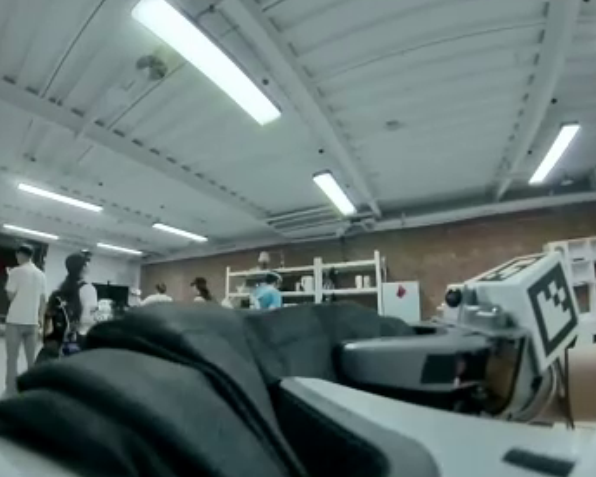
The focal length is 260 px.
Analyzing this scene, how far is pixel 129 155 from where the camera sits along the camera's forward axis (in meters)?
2.38

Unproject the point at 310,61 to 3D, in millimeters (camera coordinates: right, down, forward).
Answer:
(125, -1313, 1758)

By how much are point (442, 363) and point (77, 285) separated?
235.6cm

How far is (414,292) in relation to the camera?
357.5cm

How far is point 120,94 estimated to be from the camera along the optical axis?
4.871 ft

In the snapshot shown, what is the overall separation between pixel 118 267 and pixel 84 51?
424.3 cm

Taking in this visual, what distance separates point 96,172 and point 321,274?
3.70 m

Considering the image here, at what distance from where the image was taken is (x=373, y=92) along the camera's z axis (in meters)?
2.08

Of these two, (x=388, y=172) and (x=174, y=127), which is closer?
(x=174, y=127)

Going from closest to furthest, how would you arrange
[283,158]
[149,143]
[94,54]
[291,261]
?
[94,54] < [149,143] < [283,158] < [291,261]

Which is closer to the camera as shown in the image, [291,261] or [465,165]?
[465,165]

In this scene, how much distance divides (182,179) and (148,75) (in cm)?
187.1

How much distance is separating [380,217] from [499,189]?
1.85m

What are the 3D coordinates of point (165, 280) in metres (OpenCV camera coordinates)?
(-2.686, 0.844, 4.845)

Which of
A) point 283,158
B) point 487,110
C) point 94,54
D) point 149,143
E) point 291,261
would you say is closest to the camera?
point 94,54

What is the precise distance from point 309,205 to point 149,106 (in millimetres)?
2906

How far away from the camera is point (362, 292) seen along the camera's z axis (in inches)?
152.46

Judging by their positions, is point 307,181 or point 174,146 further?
point 307,181

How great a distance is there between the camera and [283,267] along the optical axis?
4.68 metres

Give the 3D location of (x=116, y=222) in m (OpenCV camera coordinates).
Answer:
(-3.361, -0.324, 4.189)

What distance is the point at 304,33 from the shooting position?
1531 mm

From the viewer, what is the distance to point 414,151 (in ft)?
9.59

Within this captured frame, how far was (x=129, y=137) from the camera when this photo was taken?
235.4 cm
